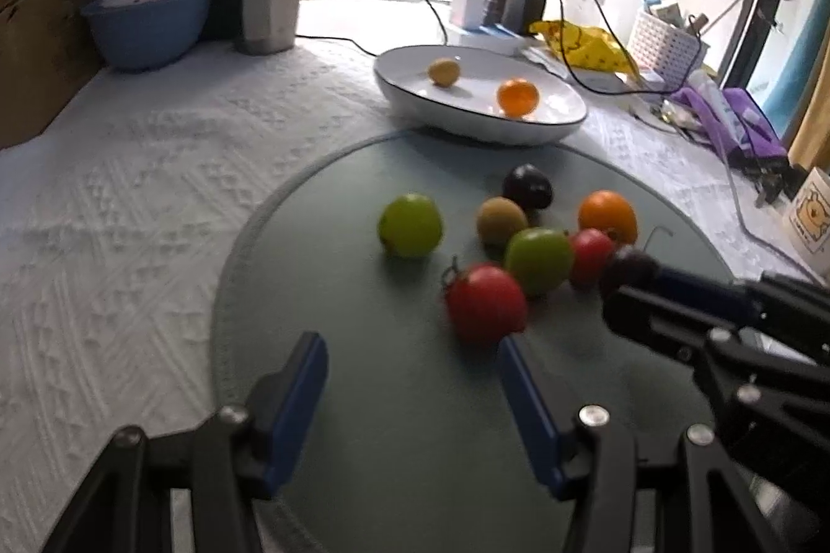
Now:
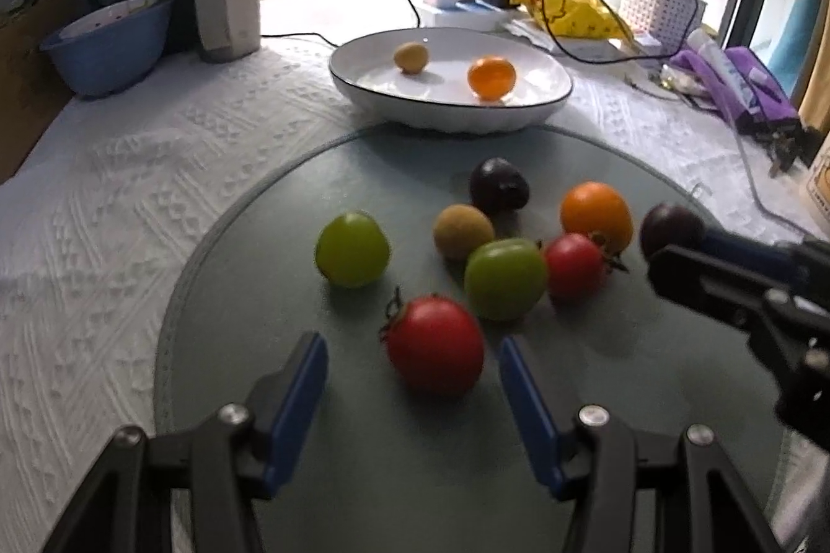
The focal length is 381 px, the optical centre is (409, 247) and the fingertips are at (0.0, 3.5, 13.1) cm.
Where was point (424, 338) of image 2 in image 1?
[483, 297]
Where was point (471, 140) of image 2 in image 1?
[498, 149]
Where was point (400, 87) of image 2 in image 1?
[438, 95]
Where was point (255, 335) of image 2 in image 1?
[311, 298]
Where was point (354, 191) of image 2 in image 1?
[399, 181]
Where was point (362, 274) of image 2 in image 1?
[422, 246]
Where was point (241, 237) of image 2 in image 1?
[297, 210]
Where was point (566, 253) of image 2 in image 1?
[585, 244]
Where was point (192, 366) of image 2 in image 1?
[253, 319]
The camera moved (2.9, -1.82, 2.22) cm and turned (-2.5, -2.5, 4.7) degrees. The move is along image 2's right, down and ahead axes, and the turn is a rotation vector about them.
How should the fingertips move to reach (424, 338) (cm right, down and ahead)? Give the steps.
Same point in image 1: (483, 297)
Lens distortion: small
Corrected for the turn = (483, 297) rotated by (2.5, 2.5, -4.7) degrees = (503, 274)
Disparity in x = 503 - 424 = 79 px
Pixels from centre = 503 - 409 = 94 px
Depth = (focal length × move right - pixels from centre × move ahead) / disparity = (381 × 2.9 - 94 × 2.22) / 79 = (1104.9 - 208.68) / 79 = 896.22 / 79 = 11.3 cm
Right of the camera = (x - centre x) × depth / focal length = (424 - 409) × 11.3 / 381 = 0.4 cm
Down from the camera = (y - centre y) × depth / focal length = (338 - 247) × 11.3 / 381 = 2.7 cm
Offset = (right, down, depth) - fingertips = (0.4, 2.7, 11.3) - (0.0, 3.5, 13.1) = (0.4, -0.8, -1.8) cm
Between the fingers? maybe
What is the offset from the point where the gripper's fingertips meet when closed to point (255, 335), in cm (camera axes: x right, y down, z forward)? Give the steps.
Same point in image 1: (311, 298)
Lens distortion: too large to triangulate
Estimated depth ≈ 13.5 cm
Right of the camera ≈ -5.9 cm
Down from the camera ≈ 3.4 cm
Offset = (right, down, depth) - fingertips = (-5.9, 3.4, 13.5) - (0.0, 3.5, 13.1) = (-5.9, -0.1, 0.4) cm
Between the fingers? no
